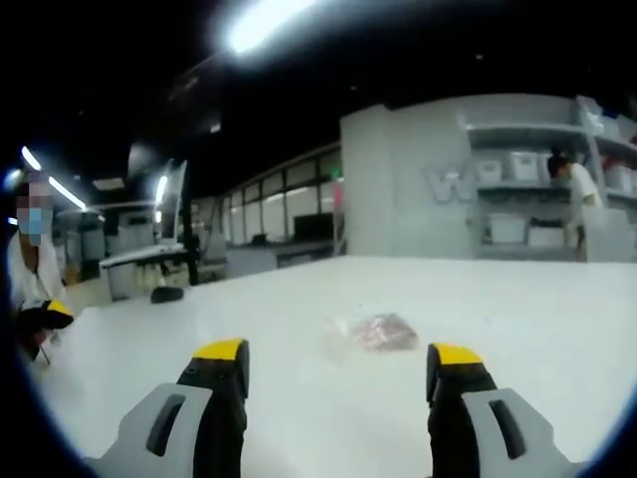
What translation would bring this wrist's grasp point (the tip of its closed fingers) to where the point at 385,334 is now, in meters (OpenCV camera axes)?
(0.056, 0.053, 0.113)

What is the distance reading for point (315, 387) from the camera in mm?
174

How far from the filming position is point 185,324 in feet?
0.988

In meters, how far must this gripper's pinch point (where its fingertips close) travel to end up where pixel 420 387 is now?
0.112

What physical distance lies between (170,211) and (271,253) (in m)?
1.816

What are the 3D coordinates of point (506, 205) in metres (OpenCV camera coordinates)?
(2.217, -0.527, 1.945)

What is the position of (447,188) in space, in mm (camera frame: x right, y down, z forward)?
(1637, -826, 2566)

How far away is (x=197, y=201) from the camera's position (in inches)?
177.43

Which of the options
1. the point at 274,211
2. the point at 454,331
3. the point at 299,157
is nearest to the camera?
the point at 454,331

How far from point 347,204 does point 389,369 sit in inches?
134.19

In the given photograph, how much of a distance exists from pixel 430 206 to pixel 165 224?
301.0 cm

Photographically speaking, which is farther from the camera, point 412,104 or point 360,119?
point 360,119

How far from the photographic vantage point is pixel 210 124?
1.428ft

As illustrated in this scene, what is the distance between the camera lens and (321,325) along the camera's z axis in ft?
1.061

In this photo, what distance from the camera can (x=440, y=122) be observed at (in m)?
2.436

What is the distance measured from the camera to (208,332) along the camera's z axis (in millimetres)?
283

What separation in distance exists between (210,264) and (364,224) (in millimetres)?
2580

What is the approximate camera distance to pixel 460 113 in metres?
2.204

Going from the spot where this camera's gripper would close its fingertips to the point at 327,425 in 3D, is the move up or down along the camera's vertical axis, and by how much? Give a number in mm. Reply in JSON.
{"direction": "down", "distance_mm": 88}

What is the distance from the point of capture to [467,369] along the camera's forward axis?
7.3 cm

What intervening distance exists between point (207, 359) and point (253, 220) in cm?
548.4

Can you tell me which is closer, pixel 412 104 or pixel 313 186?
pixel 412 104

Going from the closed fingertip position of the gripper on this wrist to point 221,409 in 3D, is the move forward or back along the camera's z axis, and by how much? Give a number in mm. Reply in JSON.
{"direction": "back", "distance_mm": 79}

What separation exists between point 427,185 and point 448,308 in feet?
9.424

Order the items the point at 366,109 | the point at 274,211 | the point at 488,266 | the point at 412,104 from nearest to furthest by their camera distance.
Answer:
1. the point at 488,266
2. the point at 412,104
3. the point at 366,109
4. the point at 274,211

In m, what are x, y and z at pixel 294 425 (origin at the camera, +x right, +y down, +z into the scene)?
(-0.030, 0.145, 0.122)

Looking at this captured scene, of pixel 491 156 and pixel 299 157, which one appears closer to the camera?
pixel 491 156
